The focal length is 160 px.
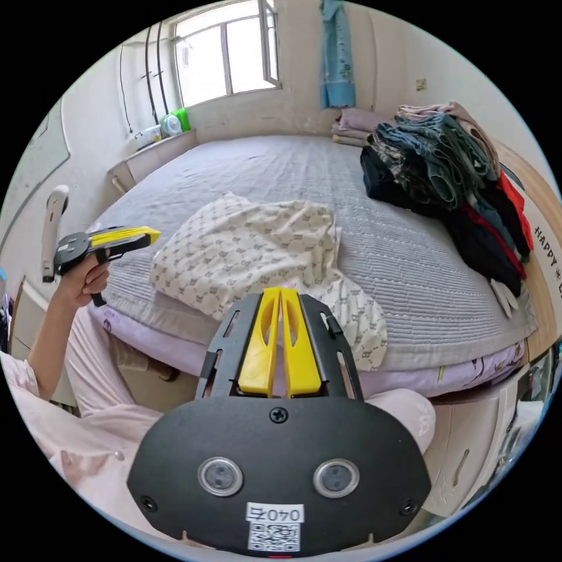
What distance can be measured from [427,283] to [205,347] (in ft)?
1.407

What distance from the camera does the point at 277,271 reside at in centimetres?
23.6

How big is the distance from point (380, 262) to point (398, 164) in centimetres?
37.0

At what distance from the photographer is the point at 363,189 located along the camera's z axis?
0.479m

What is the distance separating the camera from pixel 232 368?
6.4cm

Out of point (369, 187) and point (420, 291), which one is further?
point (369, 187)

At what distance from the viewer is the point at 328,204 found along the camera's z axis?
1.371ft

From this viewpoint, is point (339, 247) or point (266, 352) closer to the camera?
point (266, 352)

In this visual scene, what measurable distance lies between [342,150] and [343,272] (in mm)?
1113

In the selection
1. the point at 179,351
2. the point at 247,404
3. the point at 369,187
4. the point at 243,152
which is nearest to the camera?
the point at 247,404

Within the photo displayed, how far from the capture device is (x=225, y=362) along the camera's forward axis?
0.216 ft

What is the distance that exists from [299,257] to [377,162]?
21.00 inches

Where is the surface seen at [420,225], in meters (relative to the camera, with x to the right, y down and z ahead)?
(0.421, -0.190, 0.373)

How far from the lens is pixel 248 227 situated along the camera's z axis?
28.6cm

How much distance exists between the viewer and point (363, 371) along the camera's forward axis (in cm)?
19.4

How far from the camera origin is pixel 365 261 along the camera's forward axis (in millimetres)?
295

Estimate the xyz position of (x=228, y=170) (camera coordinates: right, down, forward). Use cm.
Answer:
(-25.7, -56.1, 64.6)

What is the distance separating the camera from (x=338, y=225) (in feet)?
1.180

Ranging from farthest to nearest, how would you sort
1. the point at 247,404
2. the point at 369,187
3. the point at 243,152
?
the point at 243,152
the point at 369,187
the point at 247,404

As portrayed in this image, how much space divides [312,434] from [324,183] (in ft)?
2.100

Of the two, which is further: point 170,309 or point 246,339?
point 170,309

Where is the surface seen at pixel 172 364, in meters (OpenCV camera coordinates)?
(-0.187, 0.130, 0.229)

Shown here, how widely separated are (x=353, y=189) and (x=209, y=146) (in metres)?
1.606
